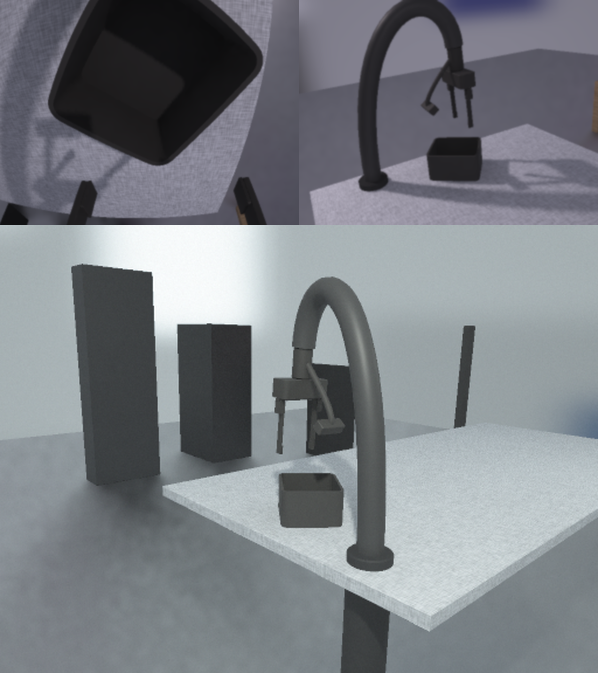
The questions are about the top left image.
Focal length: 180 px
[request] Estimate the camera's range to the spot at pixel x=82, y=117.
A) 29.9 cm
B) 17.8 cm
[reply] B
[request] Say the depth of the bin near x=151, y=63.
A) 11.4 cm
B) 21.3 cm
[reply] B
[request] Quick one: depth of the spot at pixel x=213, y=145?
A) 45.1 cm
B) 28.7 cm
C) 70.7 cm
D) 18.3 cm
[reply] B
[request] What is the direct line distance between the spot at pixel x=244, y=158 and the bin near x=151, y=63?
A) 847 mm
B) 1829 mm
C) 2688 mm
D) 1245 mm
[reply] D
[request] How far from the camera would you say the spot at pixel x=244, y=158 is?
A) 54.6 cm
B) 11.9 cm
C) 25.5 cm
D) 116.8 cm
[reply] D
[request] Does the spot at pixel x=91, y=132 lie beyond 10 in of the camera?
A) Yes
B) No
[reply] B
